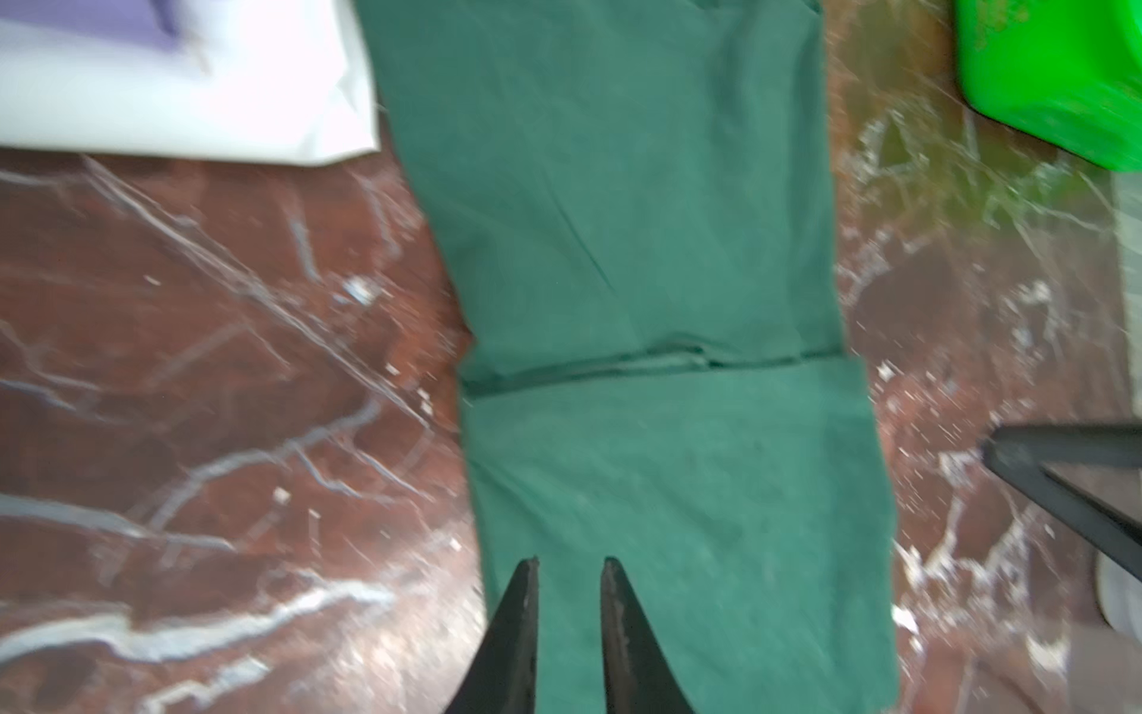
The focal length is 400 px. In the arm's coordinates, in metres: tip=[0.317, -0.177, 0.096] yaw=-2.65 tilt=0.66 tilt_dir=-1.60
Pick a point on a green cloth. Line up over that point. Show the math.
Green cloth: pixel (608, 135)
Spot straight below the gripper: (494, 502)
Gap right in the picture ≈ 0.054 m
Gap up in the picture ≈ 0.165 m
Picture right, in the arm's axes = (cos(yaw), sin(yaw)) = (cos(-2.65), sin(-2.65)) = (-0.882, -0.472)
Picture up, in the arm's axes = (-sin(yaw), cos(yaw)) = (0.472, -0.882)
Move = gap right × picture right + gap up × picture up = 0.054 × (-0.882, -0.472) + 0.165 × (0.472, -0.882) = (0.030, -0.171) m
New position = tip + move = (0.317, -0.177) + (0.030, -0.171) = (0.347, -0.348) m
Distance to move = √(0.030² + (-0.171)²) = 0.174 m
Already lined up (within 0.02 m)? 0.174 ≥ 0.02, so no
